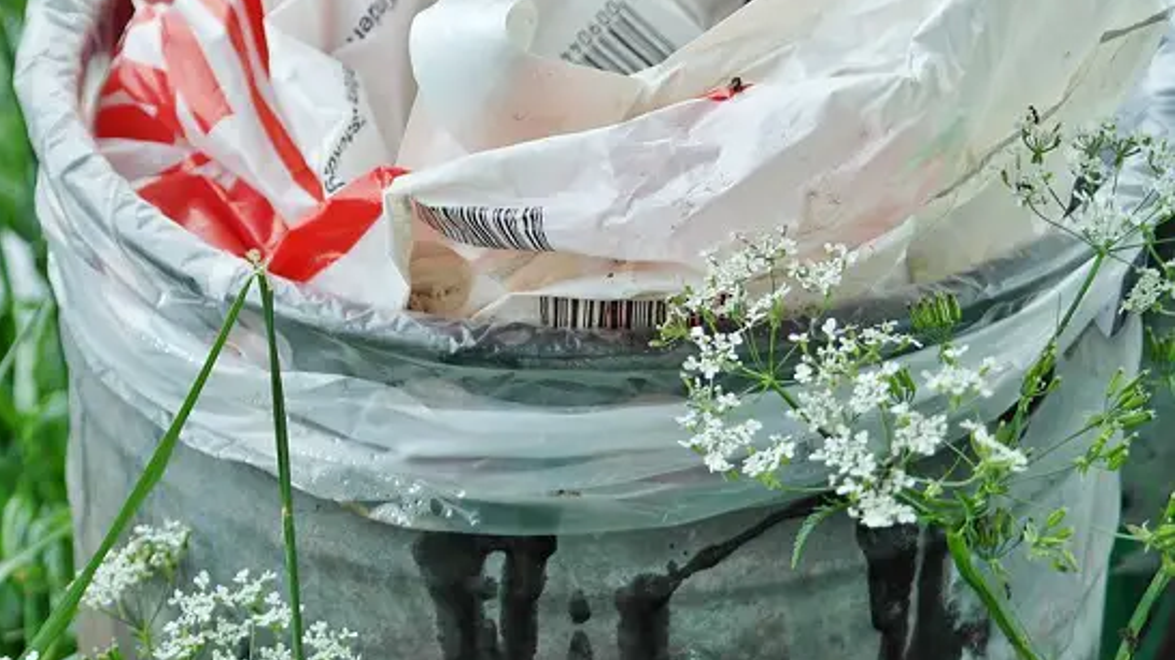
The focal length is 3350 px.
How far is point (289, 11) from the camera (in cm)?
129.0
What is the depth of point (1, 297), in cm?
165.1
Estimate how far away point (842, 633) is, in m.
1.166
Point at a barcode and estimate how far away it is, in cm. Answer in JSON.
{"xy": [601, 312], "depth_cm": 113.7}
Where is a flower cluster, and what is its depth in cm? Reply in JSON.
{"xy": [820, 385], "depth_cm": 110.1}
